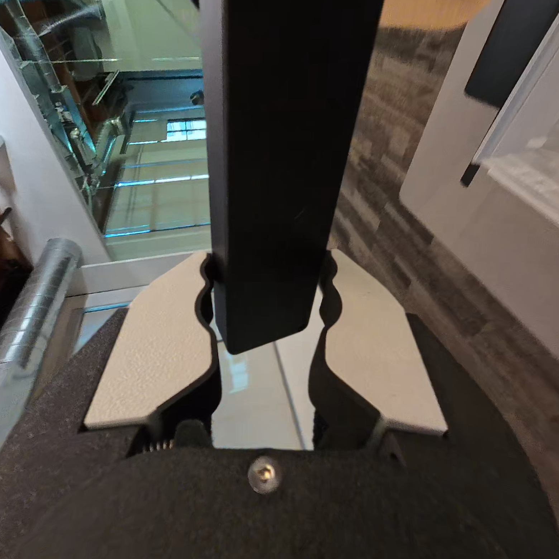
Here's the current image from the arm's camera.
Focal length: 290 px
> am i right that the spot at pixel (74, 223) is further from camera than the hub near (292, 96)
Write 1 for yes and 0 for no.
1
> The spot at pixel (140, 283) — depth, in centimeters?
Approximately 339.2 cm.
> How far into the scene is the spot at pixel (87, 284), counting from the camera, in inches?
Approximately 126.6 in.
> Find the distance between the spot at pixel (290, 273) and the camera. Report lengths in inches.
Approximately 4.7 in.
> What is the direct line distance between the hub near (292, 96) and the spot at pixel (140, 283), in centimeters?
Approximately 371.5 cm.
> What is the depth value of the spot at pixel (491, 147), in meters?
Approximately 0.448 m.
